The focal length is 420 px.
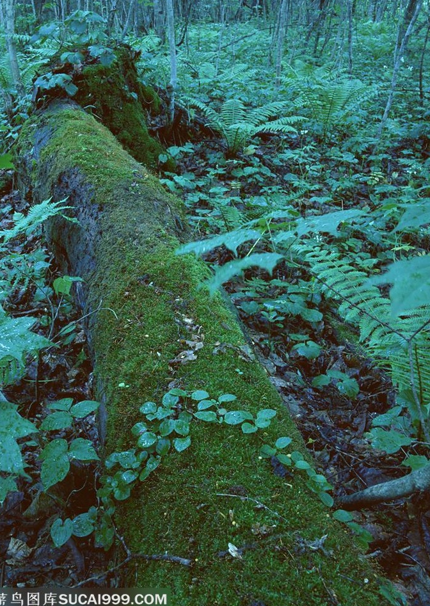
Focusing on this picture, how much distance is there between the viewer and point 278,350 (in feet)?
10.3

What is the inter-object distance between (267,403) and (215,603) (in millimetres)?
859

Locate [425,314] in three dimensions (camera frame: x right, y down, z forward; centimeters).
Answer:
(126, 7, 252)

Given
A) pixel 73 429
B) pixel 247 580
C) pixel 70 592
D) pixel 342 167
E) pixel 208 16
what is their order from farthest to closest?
pixel 208 16 > pixel 342 167 > pixel 73 429 > pixel 70 592 > pixel 247 580

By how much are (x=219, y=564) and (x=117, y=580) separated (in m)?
0.48

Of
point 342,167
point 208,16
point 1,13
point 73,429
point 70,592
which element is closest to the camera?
point 70,592

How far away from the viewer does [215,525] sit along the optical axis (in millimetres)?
1518

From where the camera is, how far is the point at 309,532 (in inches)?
58.7

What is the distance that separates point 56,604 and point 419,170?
6.35m

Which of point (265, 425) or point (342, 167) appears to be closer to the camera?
point (265, 425)

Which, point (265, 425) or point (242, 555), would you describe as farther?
point (265, 425)

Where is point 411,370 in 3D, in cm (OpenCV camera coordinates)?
(79, 27, 168)

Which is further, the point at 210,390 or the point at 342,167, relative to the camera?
the point at 342,167

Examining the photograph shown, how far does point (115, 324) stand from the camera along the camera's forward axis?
2.48 m

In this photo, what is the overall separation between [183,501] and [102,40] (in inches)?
260

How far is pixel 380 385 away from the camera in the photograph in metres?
2.85

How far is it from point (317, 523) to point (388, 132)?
24.2ft

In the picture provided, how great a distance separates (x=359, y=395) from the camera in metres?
2.81

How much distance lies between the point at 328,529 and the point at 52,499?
1.22m

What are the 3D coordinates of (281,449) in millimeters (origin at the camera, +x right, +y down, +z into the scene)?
(285, 625, 1798)

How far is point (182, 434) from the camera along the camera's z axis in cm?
179

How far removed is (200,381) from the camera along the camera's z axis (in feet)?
6.65

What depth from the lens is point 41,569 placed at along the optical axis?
1775 mm
